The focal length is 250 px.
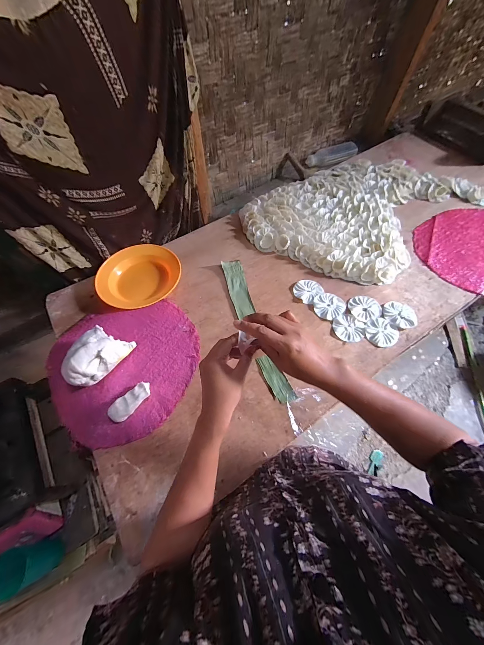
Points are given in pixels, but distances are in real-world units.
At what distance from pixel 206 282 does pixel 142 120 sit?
1.240 feet

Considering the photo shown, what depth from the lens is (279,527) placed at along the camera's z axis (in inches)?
10.25

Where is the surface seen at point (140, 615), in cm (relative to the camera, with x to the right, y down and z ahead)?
(-9.2, 26.6, 22.6)

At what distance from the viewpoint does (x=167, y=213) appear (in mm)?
727

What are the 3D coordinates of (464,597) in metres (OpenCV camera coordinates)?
(0.153, 0.189, 0.171)

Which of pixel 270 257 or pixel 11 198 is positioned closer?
pixel 11 198

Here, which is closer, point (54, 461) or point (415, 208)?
point (54, 461)

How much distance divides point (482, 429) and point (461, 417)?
101 mm

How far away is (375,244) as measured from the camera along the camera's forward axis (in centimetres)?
70.3

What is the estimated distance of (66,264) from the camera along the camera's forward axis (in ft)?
2.189

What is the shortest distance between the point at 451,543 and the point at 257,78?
1.058 m

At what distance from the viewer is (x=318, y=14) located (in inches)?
27.32

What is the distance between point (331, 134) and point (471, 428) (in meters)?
1.640

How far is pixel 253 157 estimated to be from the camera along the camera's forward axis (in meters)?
0.926

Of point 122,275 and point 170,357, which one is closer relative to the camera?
point 170,357

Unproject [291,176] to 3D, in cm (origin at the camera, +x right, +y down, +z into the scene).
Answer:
(20.6, -60.9, 104.0)

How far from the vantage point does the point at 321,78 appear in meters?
0.845

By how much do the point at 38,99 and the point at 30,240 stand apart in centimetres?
27.4

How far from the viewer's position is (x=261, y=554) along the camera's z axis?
0.230 m

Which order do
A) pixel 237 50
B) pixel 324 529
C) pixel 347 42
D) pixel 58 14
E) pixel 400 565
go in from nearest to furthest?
pixel 400 565 → pixel 324 529 → pixel 58 14 → pixel 237 50 → pixel 347 42

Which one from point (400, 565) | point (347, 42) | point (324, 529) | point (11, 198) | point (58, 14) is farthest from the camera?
point (347, 42)

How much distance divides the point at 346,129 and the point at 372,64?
0.198 meters

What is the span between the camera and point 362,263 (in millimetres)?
673
